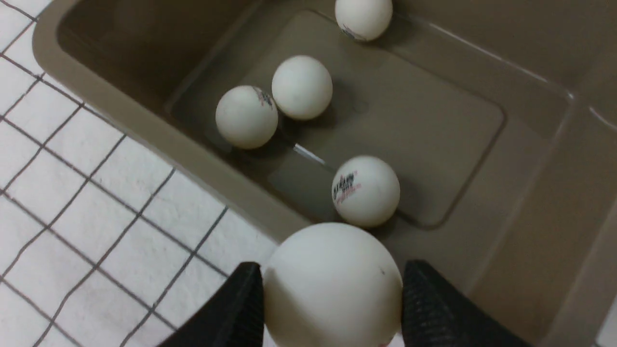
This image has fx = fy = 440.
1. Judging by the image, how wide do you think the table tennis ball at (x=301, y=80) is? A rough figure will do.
4 centimetres
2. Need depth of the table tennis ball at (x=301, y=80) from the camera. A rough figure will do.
27 centimetres
